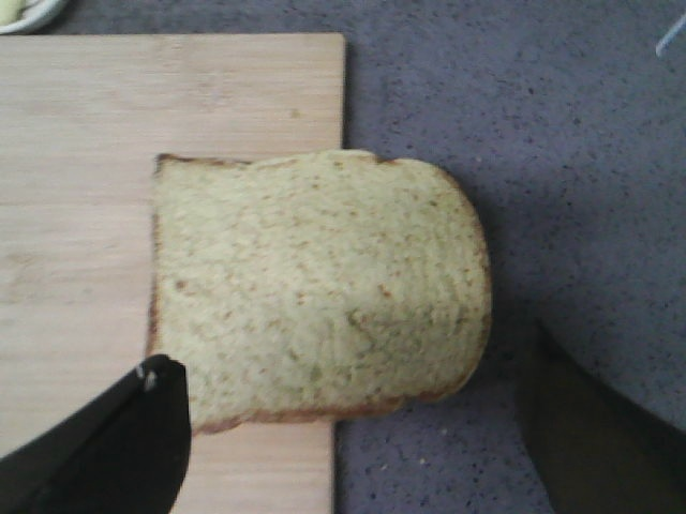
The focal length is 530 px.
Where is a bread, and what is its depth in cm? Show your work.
Pixel: (323, 288)
Endpoints: (154, 294), (489, 284)
Size in pixels = sqrt((489 - 154)**2 + (294 - 284)**2) = 335 px
True size ~ 14.3 cm
Depth = focal length * true size / size in pixels = 530 * 14.3 / 335 = 22.6 cm
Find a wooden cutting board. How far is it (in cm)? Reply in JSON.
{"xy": [93, 104], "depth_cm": 25.6}
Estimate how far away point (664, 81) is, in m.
0.27
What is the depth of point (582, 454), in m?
0.09
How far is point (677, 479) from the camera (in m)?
0.07
